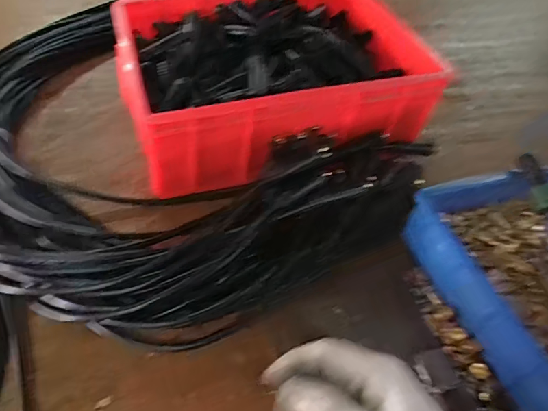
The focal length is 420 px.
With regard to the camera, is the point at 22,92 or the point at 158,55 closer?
the point at 158,55

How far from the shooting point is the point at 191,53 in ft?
1.826

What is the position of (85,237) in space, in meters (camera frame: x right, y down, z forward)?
(-0.234, 0.040, 0.493)

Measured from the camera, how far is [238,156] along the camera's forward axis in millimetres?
541

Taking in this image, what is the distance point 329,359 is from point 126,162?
1.341ft

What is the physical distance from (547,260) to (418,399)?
0.815 feet

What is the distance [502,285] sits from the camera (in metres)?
0.504

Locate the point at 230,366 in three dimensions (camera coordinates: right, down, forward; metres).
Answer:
(-0.047, 0.165, 0.436)

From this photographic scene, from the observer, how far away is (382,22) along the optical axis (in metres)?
0.643

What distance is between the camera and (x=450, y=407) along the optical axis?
0.428 metres

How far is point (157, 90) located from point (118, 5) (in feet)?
0.668

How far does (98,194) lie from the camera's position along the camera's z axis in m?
0.541

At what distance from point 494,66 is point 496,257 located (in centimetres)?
53.3

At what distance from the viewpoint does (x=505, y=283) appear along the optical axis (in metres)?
0.501

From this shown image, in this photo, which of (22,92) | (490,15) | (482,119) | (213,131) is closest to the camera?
(213,131)

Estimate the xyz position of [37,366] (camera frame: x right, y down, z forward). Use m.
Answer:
(-0.238, 0.162, 0.396)

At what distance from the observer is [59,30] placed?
723 mm

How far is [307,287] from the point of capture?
0.473 metres

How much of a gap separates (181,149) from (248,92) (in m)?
0.106

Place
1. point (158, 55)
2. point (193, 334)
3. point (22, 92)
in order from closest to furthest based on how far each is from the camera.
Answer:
point (193, 334)
point (158, 55)
point (22, 92)

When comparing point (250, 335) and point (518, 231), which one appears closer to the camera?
point (250, 335)

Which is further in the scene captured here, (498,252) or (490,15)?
(490,15)

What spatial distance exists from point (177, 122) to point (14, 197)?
0.777 feet
